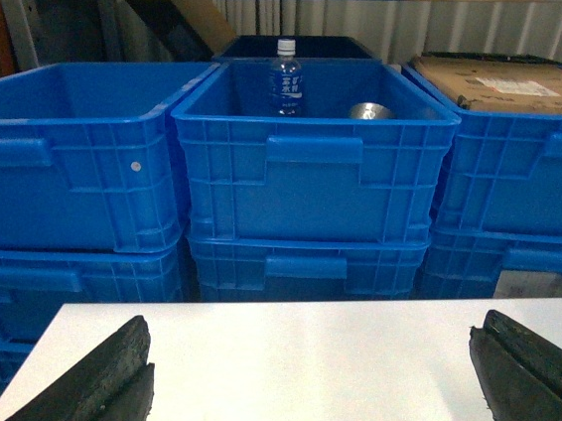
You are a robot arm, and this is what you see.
Q1. Which is the closer of the two, the spot at pixel x=240, y=209 or the spot at pixel x=363, y=87?
A1. The spot at pixel x=240, y=209

Q2. Which is the closer of the two, the spot at pixel x=545, y=282 or the spot at pixel x=546, y=159?
A2. The spot at pixel x=546, y=159

Q3. Estimate how far from the lens the spot at pixel x=507, y=308 is. Use inches. No need to be exact.
A3. 19 inches

Q4. The spot at pixel x=525, y=139 — depth (inches)? No need to be exact.
A4. 18 inches

Q5. What's the spatial distance between the spot at pixel x=363, y=87 and the spot at pixel x=525, y=139 (inches)? No need to be exact.
A5. 16 inches

Q6. Need depth of the spot at pixel x=553, y=199 from the camera. Use inches. No need to be exact.
A6. 20 inches

Q7. dist the spot at pixel x=553, y=199 to the spot at pixel x=546, y=159 (inches)? No need to be exact.
A7. 2 inches

Q8. Please estimate how far the spot at pixel x=507, y=308 lies from the spot at pixel x=545, y=282. Use inches. No need to be exact.
A8. 5 inches

